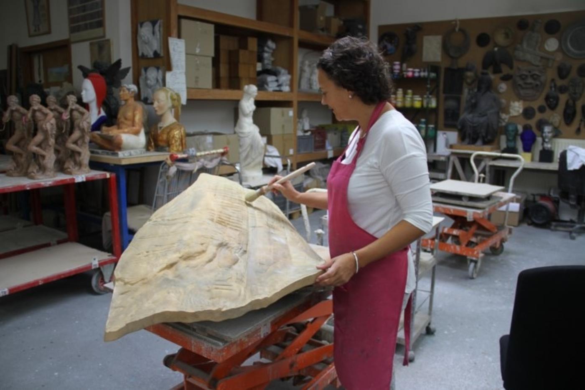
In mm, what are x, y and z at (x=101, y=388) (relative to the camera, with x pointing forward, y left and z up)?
(2451, 960, -972)

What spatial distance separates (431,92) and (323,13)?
191 cm

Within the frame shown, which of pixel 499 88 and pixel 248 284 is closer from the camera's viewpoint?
pixel 248 284

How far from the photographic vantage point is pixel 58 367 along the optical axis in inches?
104

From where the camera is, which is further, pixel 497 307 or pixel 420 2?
pixel 420 2

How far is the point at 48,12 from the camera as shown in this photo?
5.20 m

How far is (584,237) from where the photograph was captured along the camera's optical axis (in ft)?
17.4

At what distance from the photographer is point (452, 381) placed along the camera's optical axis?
258 cm

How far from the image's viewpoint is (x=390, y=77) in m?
1.53

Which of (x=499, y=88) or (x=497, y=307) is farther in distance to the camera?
(x=499, y=88)

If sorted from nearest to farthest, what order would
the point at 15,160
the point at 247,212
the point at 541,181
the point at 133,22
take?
1. the point at 247,212
2. the point at 15,160
3. the point at 133,22
4. the point at 541,181

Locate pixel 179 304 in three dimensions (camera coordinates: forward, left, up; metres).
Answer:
(1.24, 0.29, -0.28)

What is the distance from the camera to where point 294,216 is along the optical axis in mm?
5758

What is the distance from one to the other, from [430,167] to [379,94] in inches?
236

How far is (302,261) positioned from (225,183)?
0.64m

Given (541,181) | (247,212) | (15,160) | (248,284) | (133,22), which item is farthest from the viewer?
(541,181)

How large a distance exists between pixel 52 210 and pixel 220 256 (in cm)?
480

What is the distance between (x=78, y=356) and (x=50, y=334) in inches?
15.2

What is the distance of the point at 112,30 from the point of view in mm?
4406

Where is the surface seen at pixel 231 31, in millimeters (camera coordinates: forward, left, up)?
(5535, 696, 1862)

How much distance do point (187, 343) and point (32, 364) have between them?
5.95 ft

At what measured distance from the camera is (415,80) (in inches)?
282

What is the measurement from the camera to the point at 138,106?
398cm
